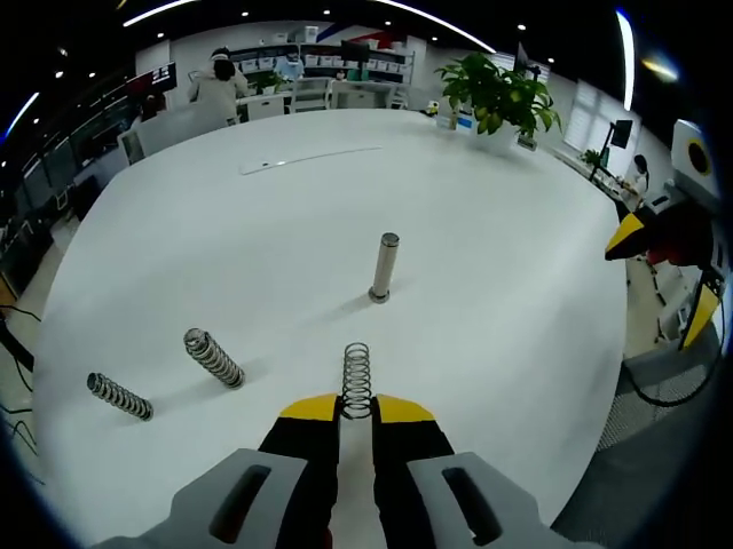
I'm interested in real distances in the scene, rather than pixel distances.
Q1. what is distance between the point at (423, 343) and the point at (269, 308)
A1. Around 12 cm

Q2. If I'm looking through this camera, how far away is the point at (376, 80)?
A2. Around 425 cm

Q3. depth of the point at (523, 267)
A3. Around 23 cm

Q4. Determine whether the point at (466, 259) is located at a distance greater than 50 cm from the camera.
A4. No

